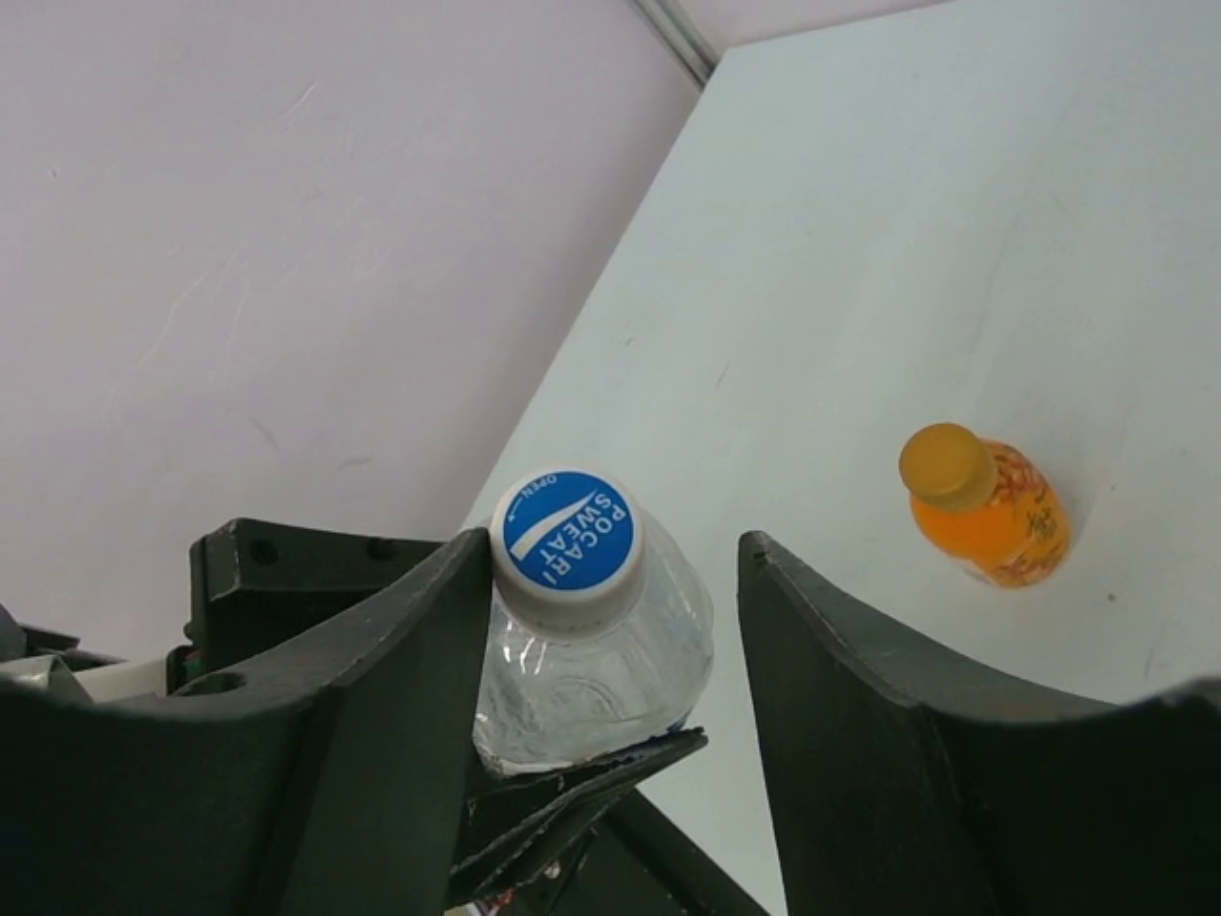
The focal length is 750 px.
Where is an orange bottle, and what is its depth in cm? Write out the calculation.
Location: (985, 504)
Edge pixels: (948, 552), (1019, 453)
Span in pixels = sqrt((1019 - 948)^2 + (552 - 453)^2) = 122 px
Actual span ≈ 6.0 cm
Depth = focal length * actual span / span in pixels = 750 * 6.0 / 122 = 36.9 cm
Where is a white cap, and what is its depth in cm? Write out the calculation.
Location: (565, 523)
Edge pixels: (567, 468), (567, 638)
Span in pixels = 638 - 468 = 170 px
Actual span ≈ 3.4 cm
Depth = focal length * actual span / span in pixels = 750 * 3.4 / 170 = 15.0 cm
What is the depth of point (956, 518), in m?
0.363
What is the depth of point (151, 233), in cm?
62.2
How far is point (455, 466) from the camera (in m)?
0.853
